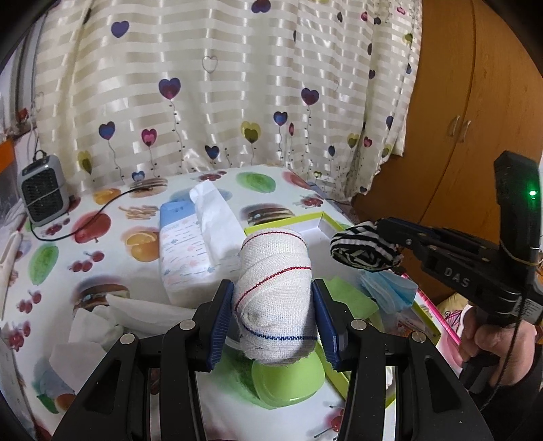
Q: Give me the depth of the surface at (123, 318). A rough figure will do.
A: The range from the camera to the surface at (123, 318) is 0.16m.
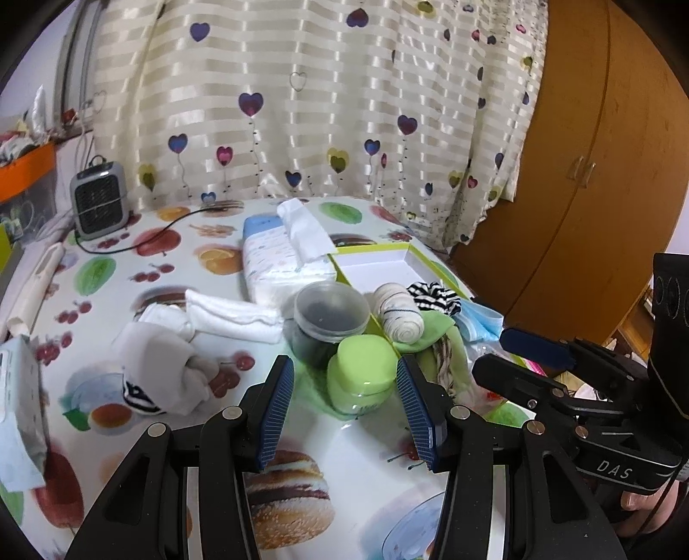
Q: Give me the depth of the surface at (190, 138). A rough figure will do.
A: The range from the camera to the surface at (190, 138) is 0.44m.
